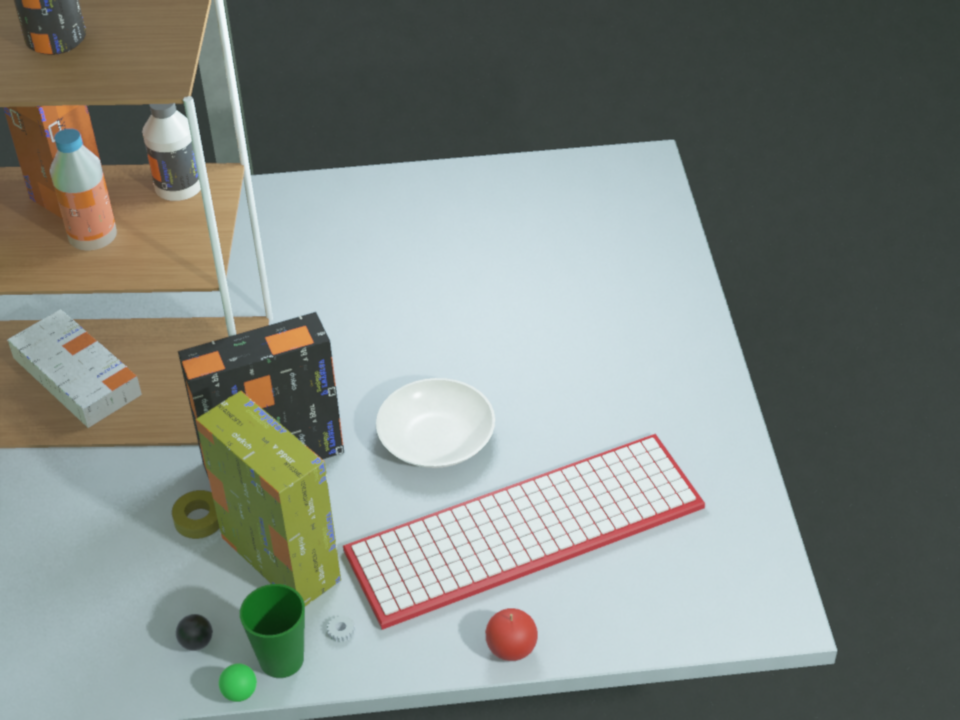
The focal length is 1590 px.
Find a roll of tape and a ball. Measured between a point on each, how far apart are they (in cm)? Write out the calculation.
Roll of tape: pixel (191, 505), depth ≈ 199.4 cm
Ball: pixel (194, 632), depth ≈ 182.6 cm
Offset across the image ≈ 13.5 cm
Depth offset = 199.4 - 182.6 = 16.8 cm
Straight-line distance = √(offset across the image² + depth offset²) = √(13.5² + 16.8²) = 21.6 cm
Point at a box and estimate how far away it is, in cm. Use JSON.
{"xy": [272, 379], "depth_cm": 192.6}
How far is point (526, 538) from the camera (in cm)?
193.8
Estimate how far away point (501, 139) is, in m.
3.595
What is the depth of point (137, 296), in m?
2.287
